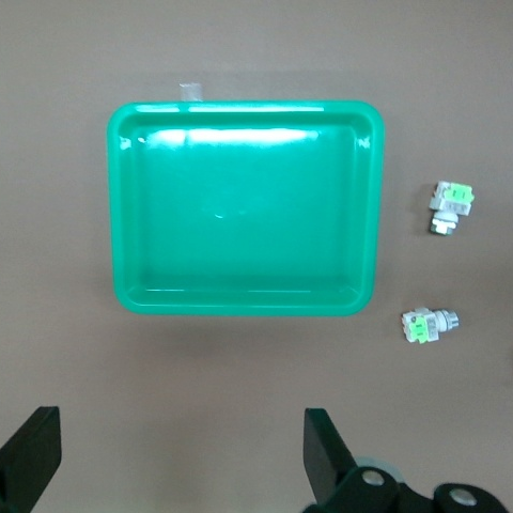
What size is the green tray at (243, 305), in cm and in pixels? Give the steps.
Actual span ≈ 32.9 cm
Opposite edges: (110, 208), (379, 208)
Span in pixels = 379 − 110 = 269 px
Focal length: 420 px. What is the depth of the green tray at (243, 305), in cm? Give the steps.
Distance = focal length × actual span ÷ span in pixels = 420 × 32.9 ÷ 269 = 51.4 cm
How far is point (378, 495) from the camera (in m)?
0.098
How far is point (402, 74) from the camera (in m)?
0.495
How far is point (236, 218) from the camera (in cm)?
54.0
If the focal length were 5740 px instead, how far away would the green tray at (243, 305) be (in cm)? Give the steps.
Distance = focal length × actual span ÷ span in pixels = 5740 × 32.9 ÷ 269 = 702.0 cm
